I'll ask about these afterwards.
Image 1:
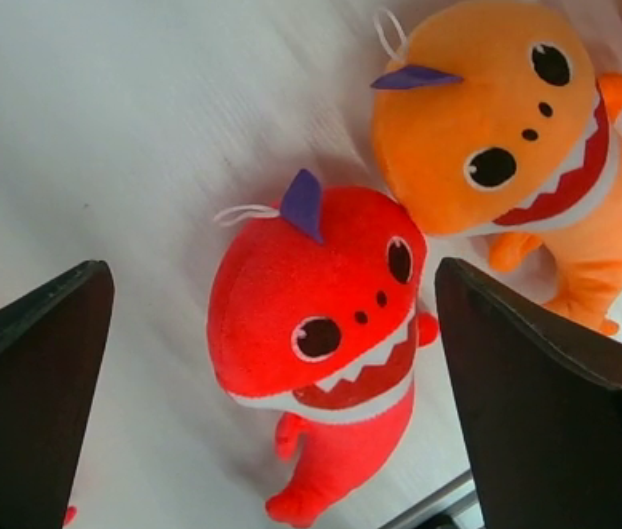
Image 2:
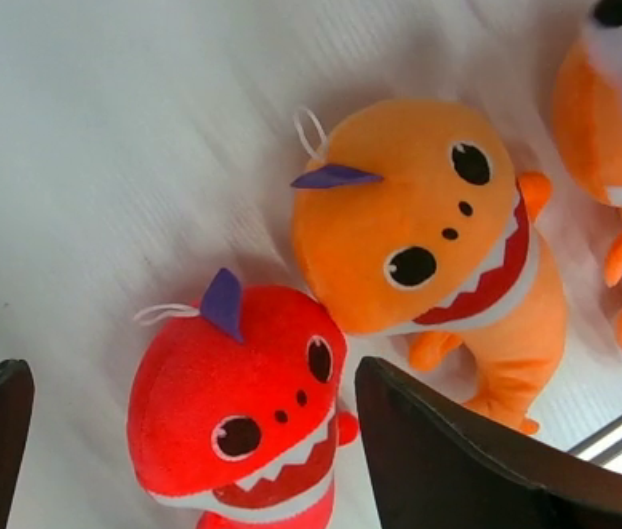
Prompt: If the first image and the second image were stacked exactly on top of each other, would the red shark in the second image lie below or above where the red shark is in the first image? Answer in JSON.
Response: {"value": "below"}

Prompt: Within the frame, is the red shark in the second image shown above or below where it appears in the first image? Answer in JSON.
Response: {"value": "below"}

